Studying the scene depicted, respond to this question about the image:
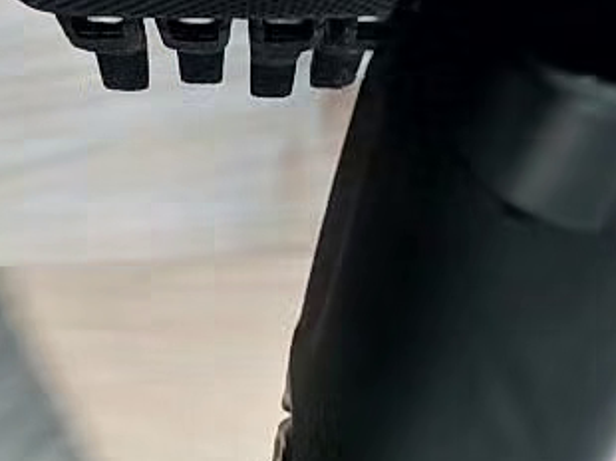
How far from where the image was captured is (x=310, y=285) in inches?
2.48

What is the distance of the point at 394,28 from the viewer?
51 mm

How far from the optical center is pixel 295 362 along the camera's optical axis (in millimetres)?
65

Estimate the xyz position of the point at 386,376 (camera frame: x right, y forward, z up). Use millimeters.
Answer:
(7, 53, -12)

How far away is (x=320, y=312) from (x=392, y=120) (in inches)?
0.81

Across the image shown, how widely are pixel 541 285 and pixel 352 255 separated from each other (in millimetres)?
15

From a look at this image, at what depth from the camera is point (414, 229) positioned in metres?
0.049

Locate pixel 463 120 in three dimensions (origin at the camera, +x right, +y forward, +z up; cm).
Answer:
(1.2, 4.6, 0.8)

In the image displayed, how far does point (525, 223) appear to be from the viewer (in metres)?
0.046

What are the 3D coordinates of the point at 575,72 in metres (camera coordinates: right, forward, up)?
(0.018, 0.042, 0.011)

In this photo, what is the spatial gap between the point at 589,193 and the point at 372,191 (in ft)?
0.052

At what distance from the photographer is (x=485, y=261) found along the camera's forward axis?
0.155 feet

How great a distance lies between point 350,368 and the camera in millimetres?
55

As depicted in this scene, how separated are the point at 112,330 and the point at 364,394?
0.512 m

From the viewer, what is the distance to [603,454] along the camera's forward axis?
0.179ft

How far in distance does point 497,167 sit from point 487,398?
19 millimetres

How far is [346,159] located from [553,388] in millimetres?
26

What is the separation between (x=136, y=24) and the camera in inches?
4.99
